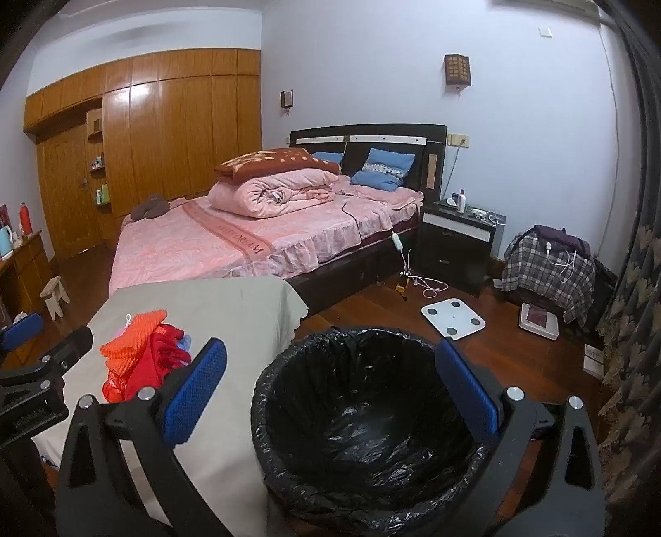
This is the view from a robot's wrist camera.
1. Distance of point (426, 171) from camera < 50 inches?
No.
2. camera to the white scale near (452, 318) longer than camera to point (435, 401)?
Yes.
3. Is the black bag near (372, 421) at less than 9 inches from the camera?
No.
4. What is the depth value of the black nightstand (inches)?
54.6 inches.
